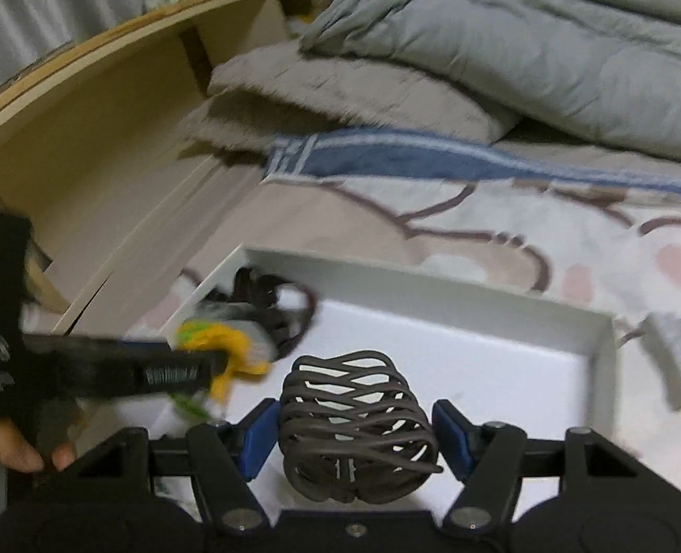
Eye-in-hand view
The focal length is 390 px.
The cartoon-print sheet seen at <507, 240> sits 13 inches from the camera.
The wooden headboard shelf seen at <89, 121> has a depth from the camera of 24 inches.
Straight-line distance, the cartoon-print sheet seen at <507, 240> to the box seen at <607, 356>: 6 inches.
The camera is separated from the grey duvet seen at <560, 42> by 16 inches.
The distance from the camera to the box seen at <607, 356> is 8 inches.
